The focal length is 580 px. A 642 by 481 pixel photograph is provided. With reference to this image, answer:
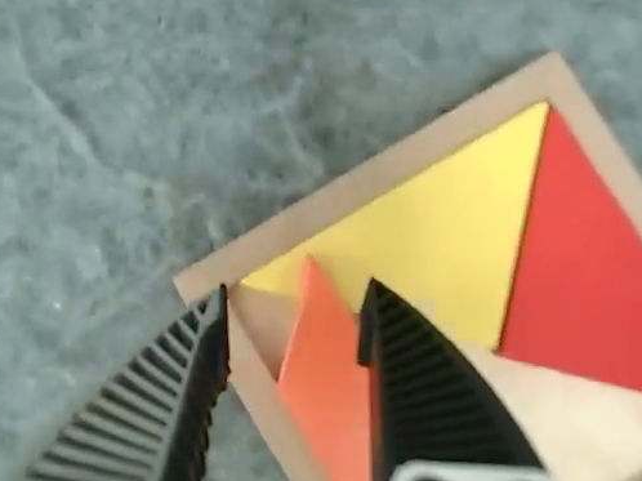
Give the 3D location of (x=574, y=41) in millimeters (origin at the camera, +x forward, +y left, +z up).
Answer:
(163, -68, 53)

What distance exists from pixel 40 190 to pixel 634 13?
165mm

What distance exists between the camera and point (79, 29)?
0.489ft

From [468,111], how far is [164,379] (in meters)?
0.103

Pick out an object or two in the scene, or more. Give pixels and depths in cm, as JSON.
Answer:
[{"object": "yellow triangle", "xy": [433, 239], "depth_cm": 15.2}, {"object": "orange triangle", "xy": [324, 379], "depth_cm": 14.9}]

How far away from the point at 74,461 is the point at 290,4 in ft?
0.405

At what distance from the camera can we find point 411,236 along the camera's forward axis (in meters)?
0.151

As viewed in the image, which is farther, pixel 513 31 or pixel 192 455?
pixel 513 31

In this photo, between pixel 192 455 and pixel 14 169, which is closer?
pixel 192 455

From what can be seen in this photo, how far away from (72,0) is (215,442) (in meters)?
0.121

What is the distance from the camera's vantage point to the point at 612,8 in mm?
164

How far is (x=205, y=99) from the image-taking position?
0.152m

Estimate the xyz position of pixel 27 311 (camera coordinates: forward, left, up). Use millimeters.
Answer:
(145, 75, -18)

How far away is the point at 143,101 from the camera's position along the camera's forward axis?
151 millimetres

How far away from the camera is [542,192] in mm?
154

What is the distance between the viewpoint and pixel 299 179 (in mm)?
154

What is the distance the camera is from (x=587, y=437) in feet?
0.521
